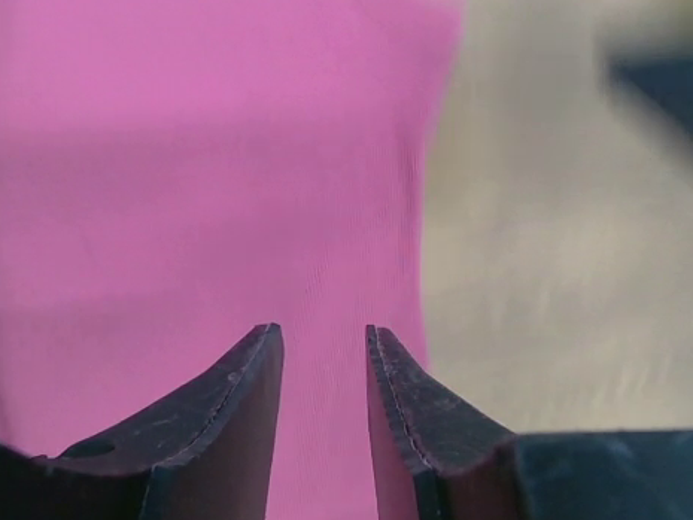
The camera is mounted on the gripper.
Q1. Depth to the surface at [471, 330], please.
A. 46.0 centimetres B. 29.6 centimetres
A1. B

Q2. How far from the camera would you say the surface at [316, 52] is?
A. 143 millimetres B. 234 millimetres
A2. B

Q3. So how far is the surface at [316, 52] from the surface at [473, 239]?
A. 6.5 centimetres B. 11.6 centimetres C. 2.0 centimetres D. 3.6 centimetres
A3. B

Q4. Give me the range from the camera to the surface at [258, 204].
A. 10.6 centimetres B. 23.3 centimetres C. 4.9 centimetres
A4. B

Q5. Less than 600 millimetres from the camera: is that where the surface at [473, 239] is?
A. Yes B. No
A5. A

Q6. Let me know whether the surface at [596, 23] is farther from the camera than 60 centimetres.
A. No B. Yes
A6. A

